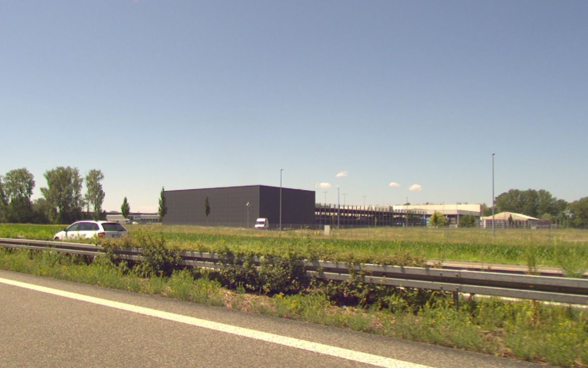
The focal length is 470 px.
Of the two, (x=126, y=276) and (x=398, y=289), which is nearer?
(x=398, y=289)

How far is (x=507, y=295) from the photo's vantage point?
659 cm

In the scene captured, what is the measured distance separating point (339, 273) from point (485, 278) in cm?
225

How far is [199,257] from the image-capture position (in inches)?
387

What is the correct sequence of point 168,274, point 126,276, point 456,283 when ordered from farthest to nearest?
point 126,276, point 168,274, point 456,283

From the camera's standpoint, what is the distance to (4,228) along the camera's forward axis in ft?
53.0

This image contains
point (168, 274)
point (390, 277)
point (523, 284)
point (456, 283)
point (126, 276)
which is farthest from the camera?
point (126, 276)

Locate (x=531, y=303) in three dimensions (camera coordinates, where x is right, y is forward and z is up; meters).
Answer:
(3.56, 7.62, -1.77)

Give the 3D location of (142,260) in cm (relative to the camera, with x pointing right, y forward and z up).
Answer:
(-368, 1095, -181)

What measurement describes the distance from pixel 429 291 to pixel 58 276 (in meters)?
8.41

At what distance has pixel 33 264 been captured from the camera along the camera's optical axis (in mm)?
13916

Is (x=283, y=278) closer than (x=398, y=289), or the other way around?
(x=398, y=289)

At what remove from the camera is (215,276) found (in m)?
10.4

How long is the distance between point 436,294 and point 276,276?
2721 mm

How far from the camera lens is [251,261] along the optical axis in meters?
8.98

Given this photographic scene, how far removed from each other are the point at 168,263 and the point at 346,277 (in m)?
4.32

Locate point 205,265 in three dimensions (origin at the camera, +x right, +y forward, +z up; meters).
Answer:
(-1.87, 9.74, -1.69)

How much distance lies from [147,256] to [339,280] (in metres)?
4.74

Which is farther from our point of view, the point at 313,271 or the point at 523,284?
the point at 313,271

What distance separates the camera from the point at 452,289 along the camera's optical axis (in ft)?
22.9

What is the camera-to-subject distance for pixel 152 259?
409 inches

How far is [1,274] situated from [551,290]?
11.8 meters

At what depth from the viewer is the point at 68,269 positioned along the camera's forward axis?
37.5 feet
